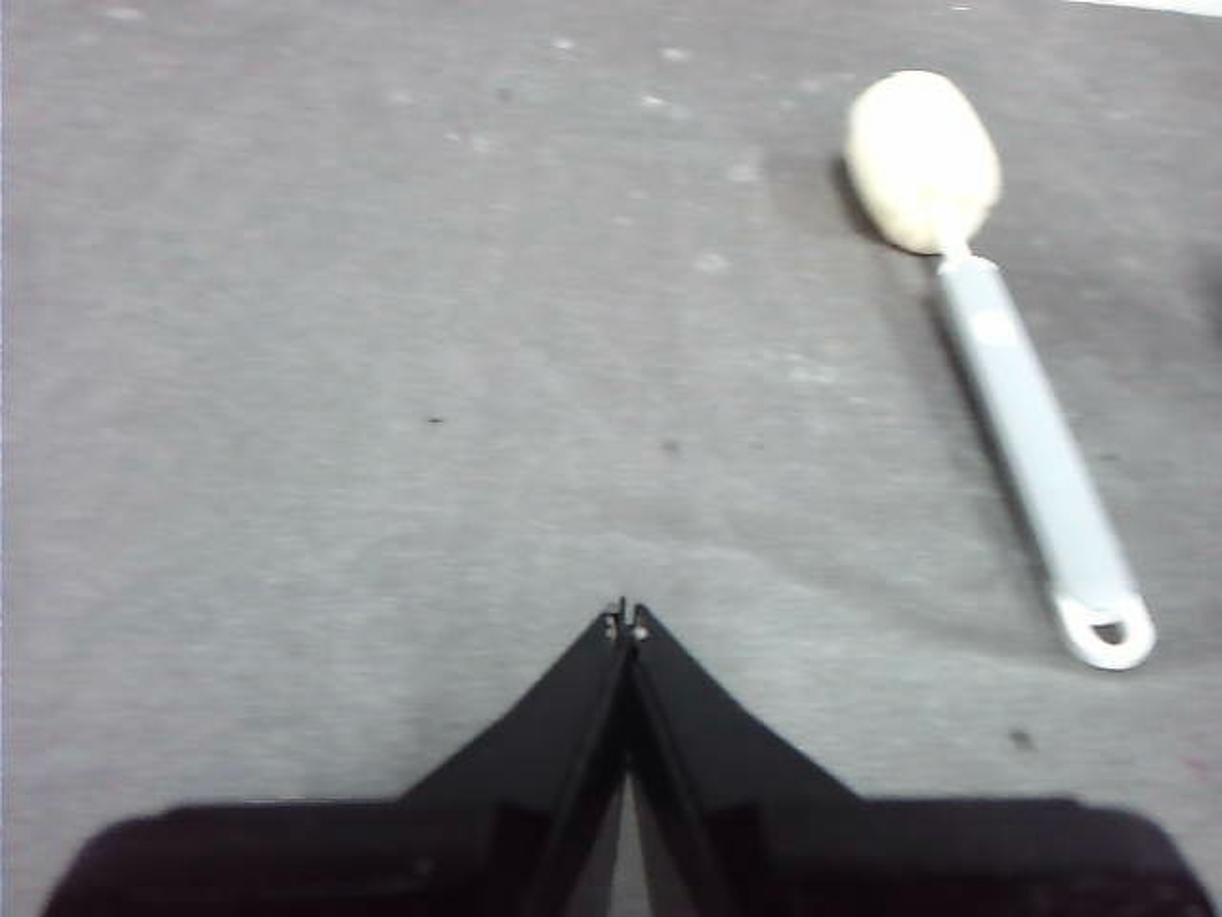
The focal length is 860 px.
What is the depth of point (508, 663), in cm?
20.0
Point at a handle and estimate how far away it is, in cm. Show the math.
Position in the image: (1093, 591)
Opposite edges: (1010, 474), (1075, 448)
Span in pixels = sqrt((1075 - 1010)^2 + (474 - 448)^2) = 70 px
True span: about 2.0 cm
Depth = focal length * true span / span in pixels = 860 * 2.0 / 70 = 24.6 cm
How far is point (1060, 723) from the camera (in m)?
0.204
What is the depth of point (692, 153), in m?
0.402
